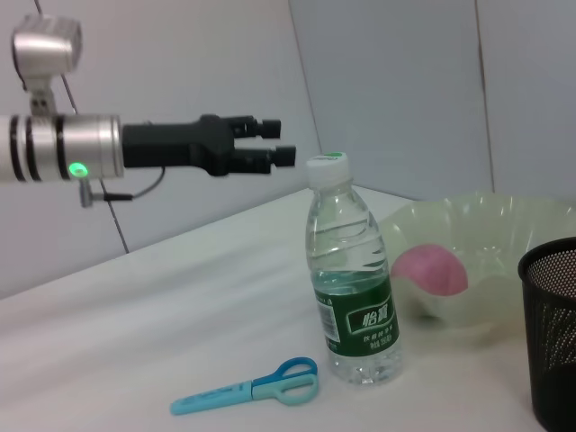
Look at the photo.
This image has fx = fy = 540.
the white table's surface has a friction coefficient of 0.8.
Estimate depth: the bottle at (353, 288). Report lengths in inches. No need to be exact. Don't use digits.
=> fifteen inches
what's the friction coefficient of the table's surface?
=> the table's surface has a friction coefficient of 0.8.
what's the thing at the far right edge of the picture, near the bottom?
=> it's a black mesh container, like a pen holder.
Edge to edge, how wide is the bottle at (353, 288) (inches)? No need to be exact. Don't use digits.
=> two inches
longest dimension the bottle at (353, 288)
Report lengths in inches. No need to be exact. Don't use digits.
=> seven inches
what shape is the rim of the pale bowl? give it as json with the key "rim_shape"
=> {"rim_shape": "wavy"}
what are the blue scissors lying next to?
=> they're lying next to a clear plastic bottle with a green label.
